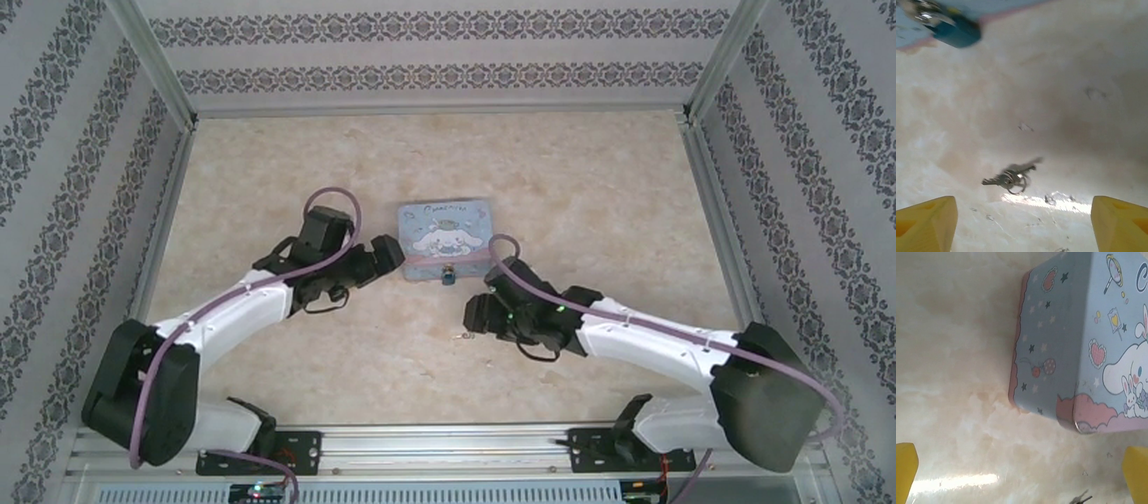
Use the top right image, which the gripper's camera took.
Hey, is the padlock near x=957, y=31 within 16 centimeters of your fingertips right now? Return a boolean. true
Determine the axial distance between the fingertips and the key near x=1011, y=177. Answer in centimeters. 5.4
